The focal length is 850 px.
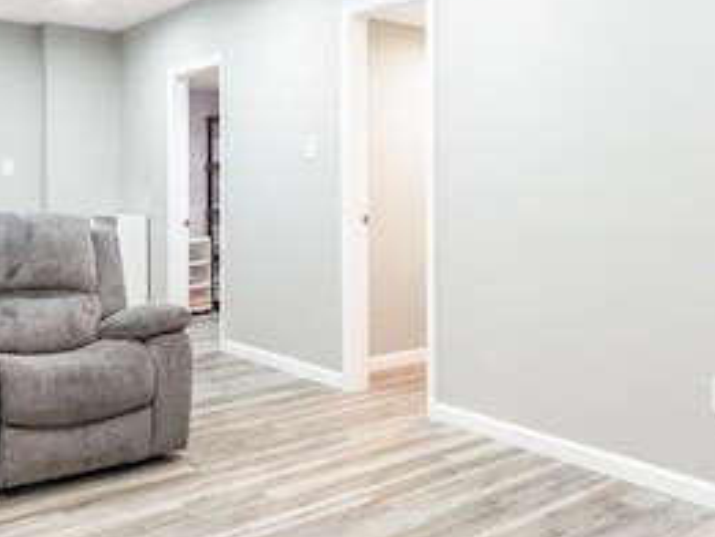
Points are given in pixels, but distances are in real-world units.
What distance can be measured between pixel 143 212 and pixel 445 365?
3.53 meters

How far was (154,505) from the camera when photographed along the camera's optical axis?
3170 mm

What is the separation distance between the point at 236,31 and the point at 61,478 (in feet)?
10.0

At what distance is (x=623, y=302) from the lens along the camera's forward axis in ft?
10.4

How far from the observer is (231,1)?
547cm

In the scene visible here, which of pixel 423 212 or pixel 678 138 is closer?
pixel 678 138

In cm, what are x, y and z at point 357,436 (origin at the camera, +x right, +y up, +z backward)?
(2, -73, -385)

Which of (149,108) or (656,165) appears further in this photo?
(149,108)

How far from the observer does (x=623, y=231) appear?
3.15 meters

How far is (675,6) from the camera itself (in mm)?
2880

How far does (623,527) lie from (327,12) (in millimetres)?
3060

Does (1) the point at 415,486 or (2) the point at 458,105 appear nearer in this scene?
(1) the point at 415,486

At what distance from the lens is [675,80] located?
291 cm

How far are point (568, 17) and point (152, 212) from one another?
4.17m

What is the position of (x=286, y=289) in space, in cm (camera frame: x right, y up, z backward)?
(-40, -11, -507)

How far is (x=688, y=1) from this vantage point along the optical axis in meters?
2.83

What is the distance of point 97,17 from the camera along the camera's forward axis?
6.56 metres

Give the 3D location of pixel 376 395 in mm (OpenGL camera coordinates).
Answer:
(119, -658, -4554)

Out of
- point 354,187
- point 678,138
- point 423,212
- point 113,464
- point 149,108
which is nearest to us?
point 678,138

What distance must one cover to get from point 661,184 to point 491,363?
1190mm

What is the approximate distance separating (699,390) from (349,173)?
220 centimetres

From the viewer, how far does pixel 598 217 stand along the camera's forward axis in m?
3.23

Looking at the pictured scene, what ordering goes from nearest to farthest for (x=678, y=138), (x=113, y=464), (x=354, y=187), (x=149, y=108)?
(x=678, y=138) → (x=113, y=464) → (x=354, y=187) → (x=149, y=108)
